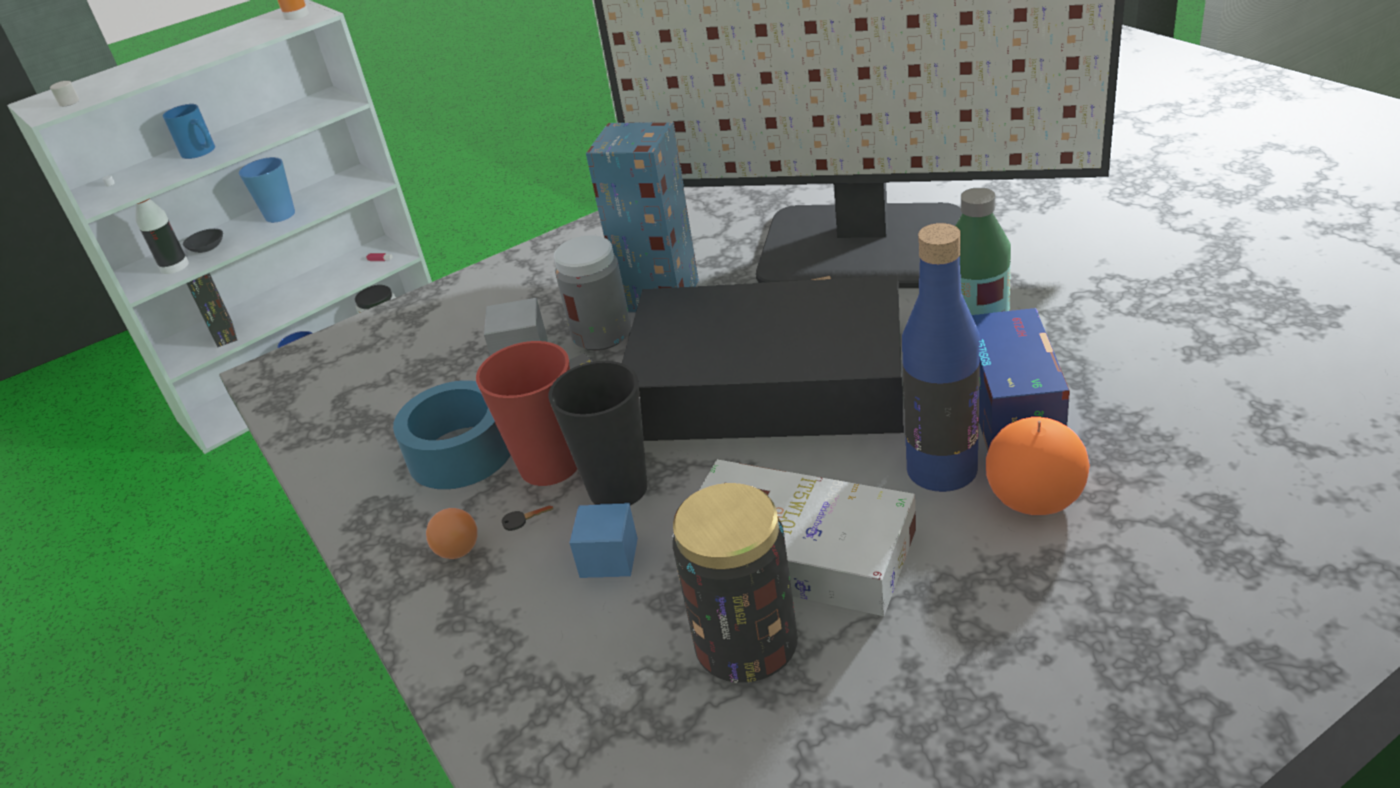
distance from the box @ (769, 359) to the spot at (445, 405) is roughly 318 millimeters
The picture puts the spot at (445, 405) at a depth of 1095 millimeters.
The distance from the camera to the jar @ (592, 292) is 1139 millimeters.
The camera is separated from the spot at (904, 203) by 1324 millimeters.
Checking the spot at (1189, 192) against the box @ (769, 359), the farther from the camera turns out to be the spot at (1189, 192).
The distance from the camera to the spot at (600, 317) exceeds that to the cup @ (604, 433) by 230 millimeters.
In camera coordinates, the spot at (487, 102) has a depth of 3584 millimeters.
Looking through the camera, the spot at (739, 193) is about 1420 millimeters away.
